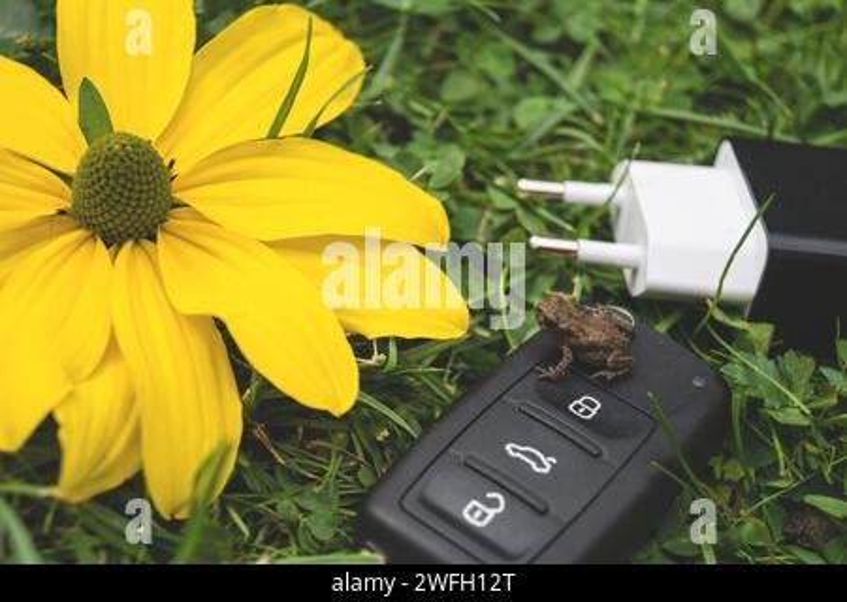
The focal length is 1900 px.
<question>For my lab report, what is the width of the car key fob at (x=550, y=461)? Answer in mm. A rough figure will do.</question>
<answer>31 mm</answer>
<question>Guess how far the key fob button at (x=537, y=456) is from the lens. Answer in mm. A rough figure will do.</question>
<answer>279 mm</answer>
<question>If you measured straight from the yellow petal at (x=174, y=382) to the lock button at (x=480, y=512) with a ruler, what would you get? Answer in mm. A rough figure will do.</question>
<answer>47 mm</answer>
<question>how big is the key fob button at (x=537, y=456) lengthwise
Answer in mm. A rough figure will do.</question>
<answer>21 mm</answer>
<question>Please work out how wide the white plastic charger body is. Answer in mm. A rough figure will do.</question>
<answer>27 mm</answer>
<question>how far away is the lock button at (x=480, y=512) from the camera in this shot
Answer in mm. A rough figure will do.</question>
<answer>271 mm</answer>
